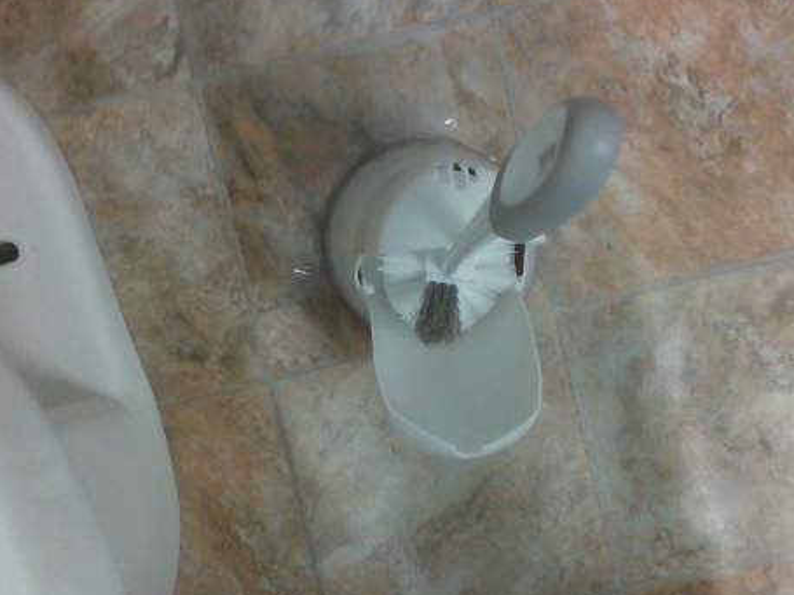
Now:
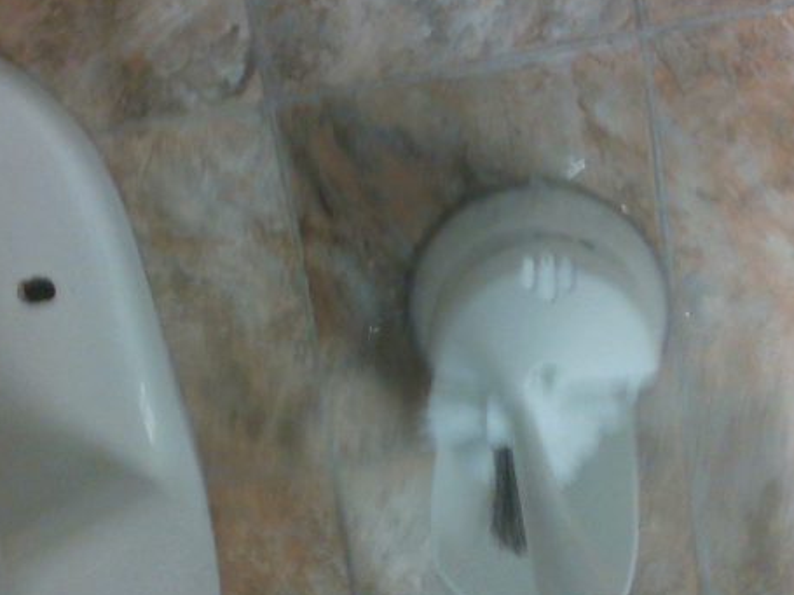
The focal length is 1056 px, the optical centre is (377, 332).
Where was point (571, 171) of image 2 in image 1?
[447, 129]
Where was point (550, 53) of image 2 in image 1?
[423, 31]
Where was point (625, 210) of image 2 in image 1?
[493, 159]
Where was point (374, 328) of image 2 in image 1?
[295, 268]
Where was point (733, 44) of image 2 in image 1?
[563, 18]
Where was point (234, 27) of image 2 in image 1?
[165, 18]
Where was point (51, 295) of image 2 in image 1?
[14, 258]
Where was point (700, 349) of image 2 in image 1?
[562, 268]
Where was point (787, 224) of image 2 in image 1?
[620, 160]
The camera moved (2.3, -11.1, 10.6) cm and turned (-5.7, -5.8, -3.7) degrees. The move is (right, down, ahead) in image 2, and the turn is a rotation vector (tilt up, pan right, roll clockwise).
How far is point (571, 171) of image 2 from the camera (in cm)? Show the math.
In image 1: (447, 129)
Lens distortion: small
With the camera's turn undone = (447, 129) rotated by (5.7, 5.8, 3.7) degrees = (576, 23)
Disparity in y = 23 − 171 = -148 px
Pixels from centre = 23 − 332 = -309 px
Depth = (focal length × move down − pixels from centre × move ahead) ÷ disparity = (1056 × (-11.1) − (-309) × 10.6) ÷ (-148) = (-11721.6 − (-3275.4)) ÷ (-148) = -8446.2 ÷ (-148) = 57.1 cm
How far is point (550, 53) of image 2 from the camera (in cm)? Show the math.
In image 1: (423, 31)
Lens distortion: small
With the camera's turn undone = (423, 31) rotated by (5.7, 5.8, 3.7) degrees = (558, -83)
Disparity in y = -83 − 53 = -136 px
Pixels from centre = -83 − 332 = -415 px
Depth = (focal length × move down − pixels from centre × move ahead) ÷ disparity = (1056 × (-11.1) − (-415) × 10.6) ÷ (-136) = (-11721.6 − (-4399)) ÷ (-136) = -7322.6 ÷ (-136) = 53.8 cm
